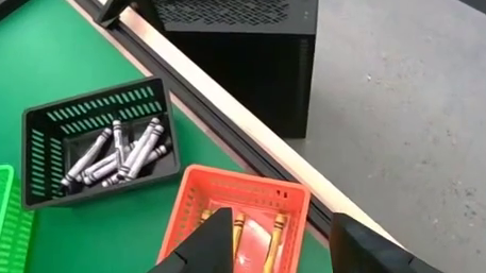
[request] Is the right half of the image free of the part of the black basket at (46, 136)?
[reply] yes
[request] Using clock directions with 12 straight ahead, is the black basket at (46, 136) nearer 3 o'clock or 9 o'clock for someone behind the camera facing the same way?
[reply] 9 o'clock
